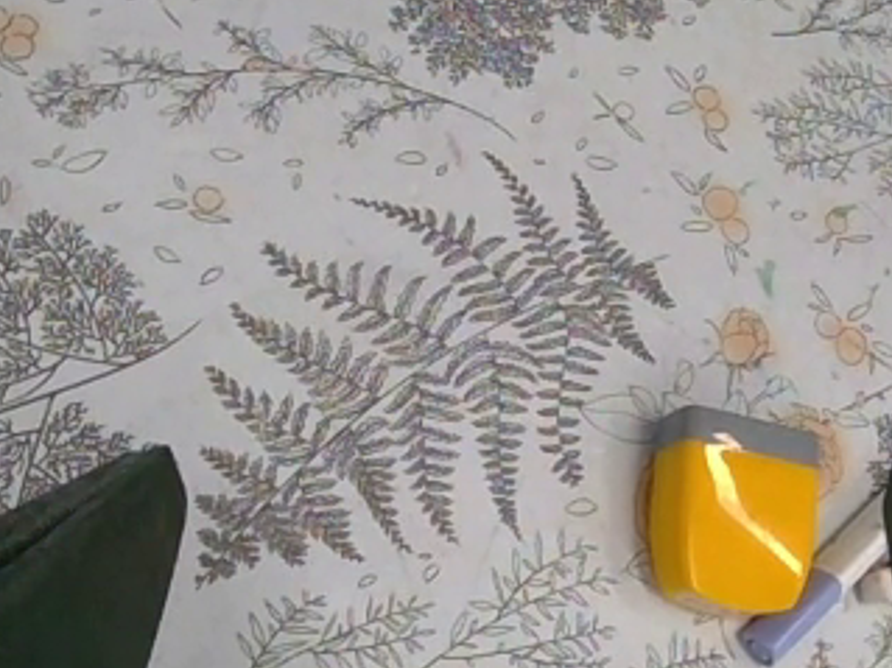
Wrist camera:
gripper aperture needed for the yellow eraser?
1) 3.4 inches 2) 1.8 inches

2

